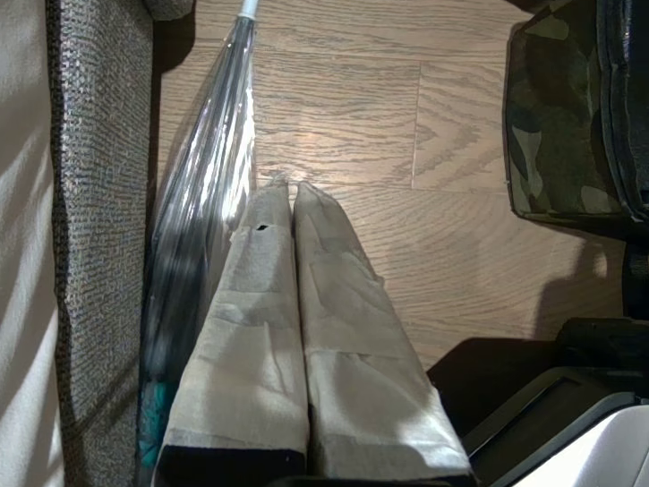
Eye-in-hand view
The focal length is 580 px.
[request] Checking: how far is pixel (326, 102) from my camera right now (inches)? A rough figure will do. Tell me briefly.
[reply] From where the picture was taken, pixel (326, 102) is about 24 in away.
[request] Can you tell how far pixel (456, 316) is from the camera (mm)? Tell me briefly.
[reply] Seen from the camera, pixel (456, 316) lies at a depth of 647 mm.
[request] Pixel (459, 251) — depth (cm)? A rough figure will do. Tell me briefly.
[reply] Measured from the camera, pixel (459, 251) is 64 cm away.
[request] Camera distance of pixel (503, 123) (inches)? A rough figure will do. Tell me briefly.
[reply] Seen from the camera, pixel (503, 123) lies at a depth of 25 in.
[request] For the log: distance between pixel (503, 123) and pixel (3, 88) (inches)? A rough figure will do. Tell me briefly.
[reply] Taking depth into account, pixel (503, 123) and pixel (3, 88) are 21 in apart.
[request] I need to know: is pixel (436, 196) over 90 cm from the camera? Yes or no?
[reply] No
